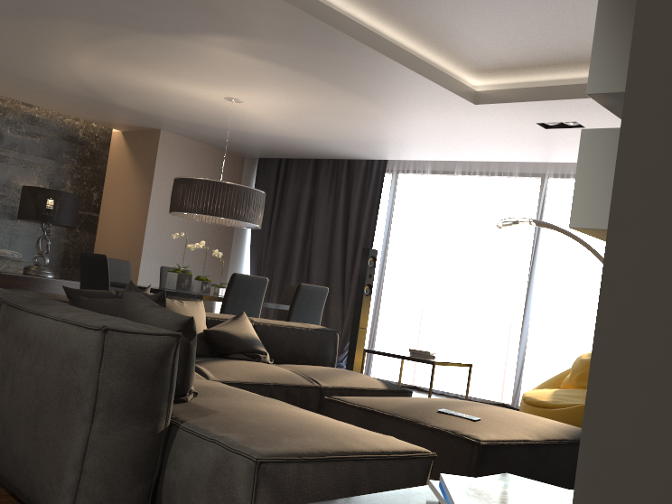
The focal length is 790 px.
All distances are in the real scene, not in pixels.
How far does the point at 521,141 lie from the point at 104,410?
532cm

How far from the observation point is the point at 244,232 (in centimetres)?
1032

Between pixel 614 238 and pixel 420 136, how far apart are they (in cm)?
700

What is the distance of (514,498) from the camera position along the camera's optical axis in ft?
3.76

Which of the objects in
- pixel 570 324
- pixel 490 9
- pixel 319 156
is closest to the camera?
pixel 490 9

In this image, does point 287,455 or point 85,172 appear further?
point 85,172

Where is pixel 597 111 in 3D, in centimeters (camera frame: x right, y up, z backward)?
(192, 103, -572)

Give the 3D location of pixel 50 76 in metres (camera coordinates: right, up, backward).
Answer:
(-2.54, 1.57, -7.46)

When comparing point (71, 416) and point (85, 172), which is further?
point (85, 172)

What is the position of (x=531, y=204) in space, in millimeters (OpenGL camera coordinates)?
(2064, 502, -8254)

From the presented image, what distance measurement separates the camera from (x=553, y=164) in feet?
26.8

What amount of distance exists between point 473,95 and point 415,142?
1713 mm

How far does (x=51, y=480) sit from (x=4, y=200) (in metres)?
7.07

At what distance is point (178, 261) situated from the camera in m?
9.52

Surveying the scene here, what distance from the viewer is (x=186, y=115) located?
8.20m

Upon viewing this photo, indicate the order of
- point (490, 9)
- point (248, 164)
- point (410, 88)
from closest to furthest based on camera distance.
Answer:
point (490, 9), point (410, 88), point (248, 164)

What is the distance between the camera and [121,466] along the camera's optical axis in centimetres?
250

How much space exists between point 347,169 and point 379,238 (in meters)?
0.94

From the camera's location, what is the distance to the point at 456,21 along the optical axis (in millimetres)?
4967

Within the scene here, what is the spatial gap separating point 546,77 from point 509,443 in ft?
11.1

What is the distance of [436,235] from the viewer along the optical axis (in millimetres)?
8887

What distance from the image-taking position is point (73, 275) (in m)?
9.60

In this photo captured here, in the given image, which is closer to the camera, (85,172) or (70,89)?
(70,89)
